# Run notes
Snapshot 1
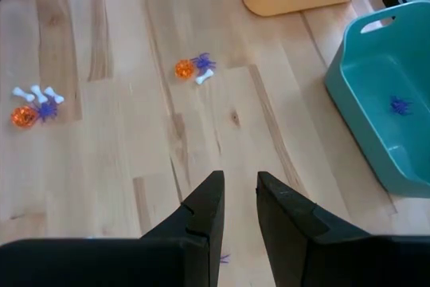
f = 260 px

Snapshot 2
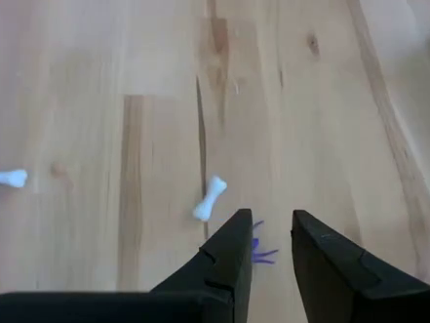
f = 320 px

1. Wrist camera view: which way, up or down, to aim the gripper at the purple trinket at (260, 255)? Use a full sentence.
Aiming the end effector at the purple trinket at (260, 255) requires, in the camera image, a move down.
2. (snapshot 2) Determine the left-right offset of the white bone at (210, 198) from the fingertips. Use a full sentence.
Laterally, the white bone at (210, 198) lies away from the gripper tips by 3.1 cm left.
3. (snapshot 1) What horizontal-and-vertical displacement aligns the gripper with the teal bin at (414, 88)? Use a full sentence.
The planar move that aligns the end effector with the teal bin at (414, 88) is 24.3 cm right and 0.5 cm up.
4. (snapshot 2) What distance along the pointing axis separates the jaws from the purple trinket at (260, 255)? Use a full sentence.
Ignoring sideways offset, the purple trinket at (260, 255) is ahead of the fingertips along the tool axis by 4.5 cm.
